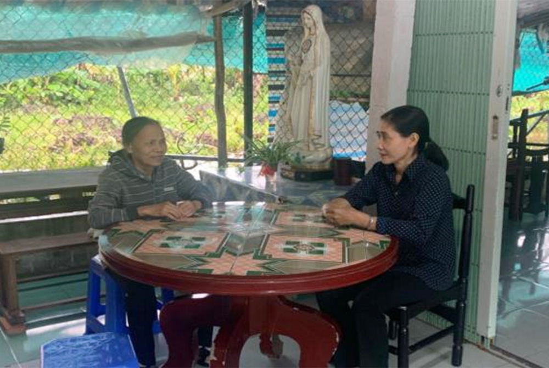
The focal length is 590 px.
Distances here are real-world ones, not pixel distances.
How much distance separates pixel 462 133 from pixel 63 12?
2543 millimetres

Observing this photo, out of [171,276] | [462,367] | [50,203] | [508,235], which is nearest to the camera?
[171,276]

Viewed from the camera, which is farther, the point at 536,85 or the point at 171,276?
the point at 536,85

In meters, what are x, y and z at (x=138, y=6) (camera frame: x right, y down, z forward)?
(-0.91, -1.19, 3.95)

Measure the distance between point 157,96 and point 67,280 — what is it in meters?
2.89

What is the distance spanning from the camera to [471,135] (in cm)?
281

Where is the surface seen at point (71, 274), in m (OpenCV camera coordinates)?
(-1.37, 0.61, 3.98)

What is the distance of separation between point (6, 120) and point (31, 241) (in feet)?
7.66

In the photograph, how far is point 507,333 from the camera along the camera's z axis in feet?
10.0

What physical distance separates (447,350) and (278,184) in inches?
51.3

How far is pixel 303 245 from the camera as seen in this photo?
7.08 feet

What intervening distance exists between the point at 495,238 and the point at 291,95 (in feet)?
5.01

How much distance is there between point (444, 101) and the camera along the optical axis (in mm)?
2943

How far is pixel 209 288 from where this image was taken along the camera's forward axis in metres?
1.81

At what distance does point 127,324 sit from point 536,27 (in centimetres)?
492

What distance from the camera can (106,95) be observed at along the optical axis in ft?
21.0

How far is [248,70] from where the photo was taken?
4402mm

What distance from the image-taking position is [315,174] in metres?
3.56

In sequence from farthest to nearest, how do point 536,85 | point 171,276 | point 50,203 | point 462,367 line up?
point 536,85 > point 50,203 > point 462,367 > point 171,276

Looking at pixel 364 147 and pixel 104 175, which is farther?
pixel 364 147

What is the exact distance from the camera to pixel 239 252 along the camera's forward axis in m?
2.05

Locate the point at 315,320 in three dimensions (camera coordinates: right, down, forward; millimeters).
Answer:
(157, 525, 2271)
